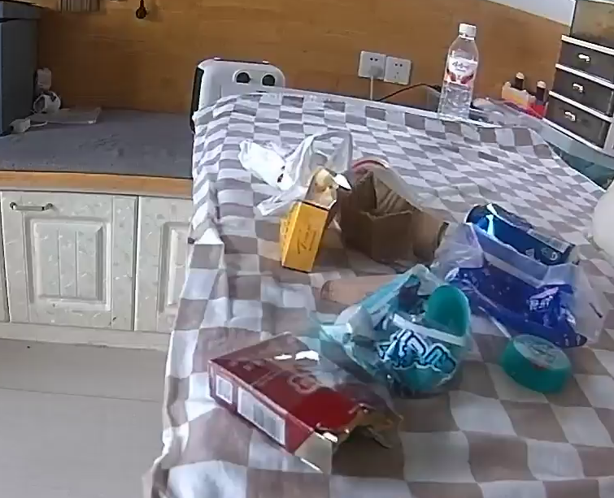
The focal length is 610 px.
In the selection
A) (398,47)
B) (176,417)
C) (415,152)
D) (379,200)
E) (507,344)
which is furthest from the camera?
(398,47)

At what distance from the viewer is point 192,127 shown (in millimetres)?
1709

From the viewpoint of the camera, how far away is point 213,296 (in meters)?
0.403

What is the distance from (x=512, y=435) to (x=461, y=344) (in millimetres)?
67

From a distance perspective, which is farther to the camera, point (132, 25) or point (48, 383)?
point (132, 25)

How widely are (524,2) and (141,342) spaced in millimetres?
1671

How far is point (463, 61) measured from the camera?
110.2cm

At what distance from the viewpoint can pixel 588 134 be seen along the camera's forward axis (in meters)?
1.561

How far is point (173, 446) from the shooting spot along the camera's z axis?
0.277m

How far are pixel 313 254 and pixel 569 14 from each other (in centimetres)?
195.2

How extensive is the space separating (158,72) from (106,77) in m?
0.161

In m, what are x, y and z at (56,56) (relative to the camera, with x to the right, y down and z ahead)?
(-0.747, -0.632, 1.725)

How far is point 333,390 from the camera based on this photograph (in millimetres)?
272

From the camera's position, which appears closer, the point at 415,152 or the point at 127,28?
the point at 415,152

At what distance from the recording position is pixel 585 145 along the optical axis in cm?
155.8

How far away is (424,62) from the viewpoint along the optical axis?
75.31 inches

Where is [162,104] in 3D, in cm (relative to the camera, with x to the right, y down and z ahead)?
(-44.0, -46.8, 185.3)

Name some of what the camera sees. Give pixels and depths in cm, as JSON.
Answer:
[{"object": "checkered tablecloth", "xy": [592, 443], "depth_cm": 32.4}]
